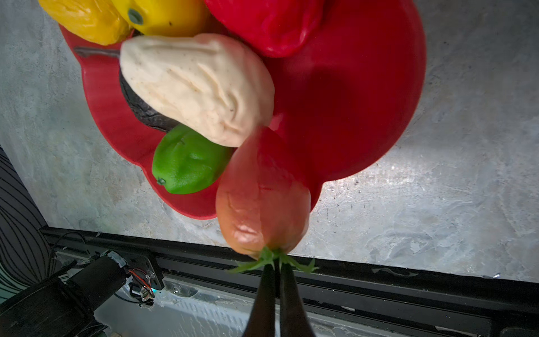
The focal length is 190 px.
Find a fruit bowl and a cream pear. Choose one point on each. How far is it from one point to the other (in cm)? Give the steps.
Fruit bowl: pixel (350, 88), depth ≈ 11.5 cm
Cream pear: pixel (198, 88), depth ≈ 10.0 cm
Gap in the image plane ≈ 8.6 cm
Depth gap = 11.5 − 10.0 = 1.5 cm
Distance = √(gap in the image plane² + depth gap²) = √(8.6² + 1.5²) = 8.7 cm
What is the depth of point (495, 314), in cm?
15.4
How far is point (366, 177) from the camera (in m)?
0.154
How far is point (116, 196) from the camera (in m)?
0.297
